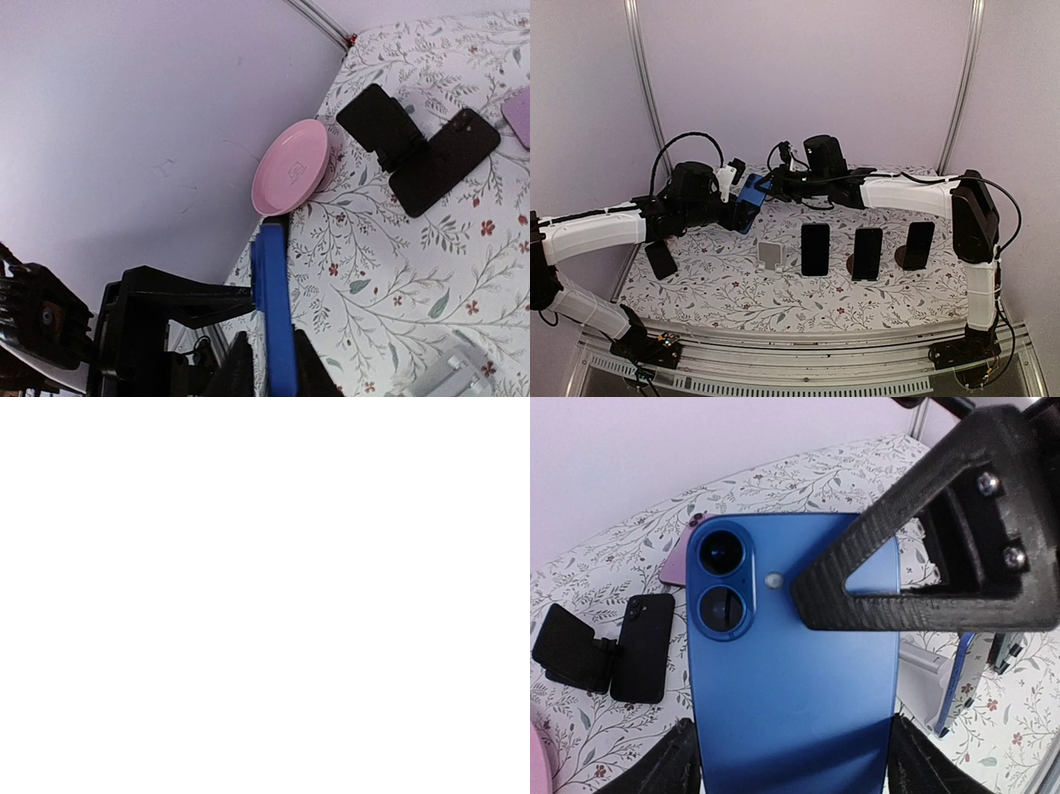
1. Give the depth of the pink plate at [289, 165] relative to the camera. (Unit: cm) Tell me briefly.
That's 54.1 cm.
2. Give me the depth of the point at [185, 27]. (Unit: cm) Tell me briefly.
46.3 cm or so.
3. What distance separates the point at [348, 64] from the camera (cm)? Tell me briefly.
Somewhere near 52.1 cm.
